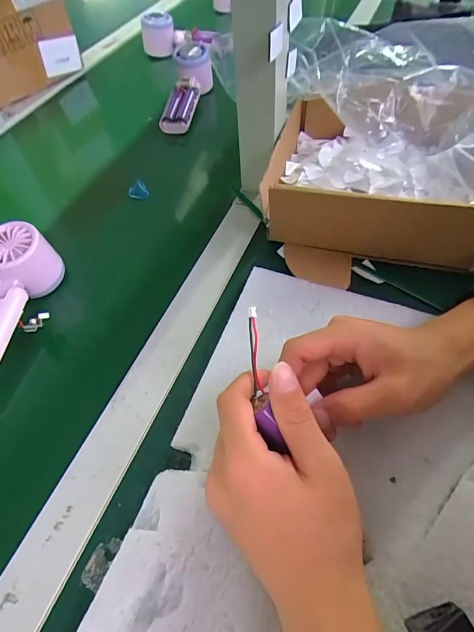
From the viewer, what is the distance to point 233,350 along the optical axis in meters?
0.32

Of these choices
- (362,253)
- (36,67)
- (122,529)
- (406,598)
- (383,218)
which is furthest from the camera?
(36,67)

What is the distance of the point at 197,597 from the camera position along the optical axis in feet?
0.74

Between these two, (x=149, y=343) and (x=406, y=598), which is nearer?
(x=406, y=598)

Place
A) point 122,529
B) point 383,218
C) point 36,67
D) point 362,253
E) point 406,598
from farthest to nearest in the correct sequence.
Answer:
1. point 36,67
2. point 362,253
3. point 383,218
4. point 122,529
5. point 406,598

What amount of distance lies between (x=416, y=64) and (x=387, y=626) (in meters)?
0.46

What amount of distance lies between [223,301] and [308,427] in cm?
18.5

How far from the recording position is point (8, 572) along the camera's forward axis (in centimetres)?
24.5

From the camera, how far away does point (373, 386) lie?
23.0cm

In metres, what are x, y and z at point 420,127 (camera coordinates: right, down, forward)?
(0.180, -0.184, 0.376)

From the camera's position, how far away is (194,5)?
799mm

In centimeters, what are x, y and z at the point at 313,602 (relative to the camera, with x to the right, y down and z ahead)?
(3.6, 13.4, 17.9)

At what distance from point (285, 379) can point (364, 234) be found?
0.21 meters

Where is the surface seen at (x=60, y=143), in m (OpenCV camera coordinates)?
(-0.329, -0.321, 0.717)

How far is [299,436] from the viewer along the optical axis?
0.20 meters

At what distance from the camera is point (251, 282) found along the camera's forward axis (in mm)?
352

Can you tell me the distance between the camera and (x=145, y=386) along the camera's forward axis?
317 millimetres

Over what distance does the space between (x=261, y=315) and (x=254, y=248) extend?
9.0cm

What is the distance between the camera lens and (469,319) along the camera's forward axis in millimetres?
268

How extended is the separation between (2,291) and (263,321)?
23.4cm

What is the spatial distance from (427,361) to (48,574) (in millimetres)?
272

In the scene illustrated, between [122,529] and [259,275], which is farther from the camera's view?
[259,275]
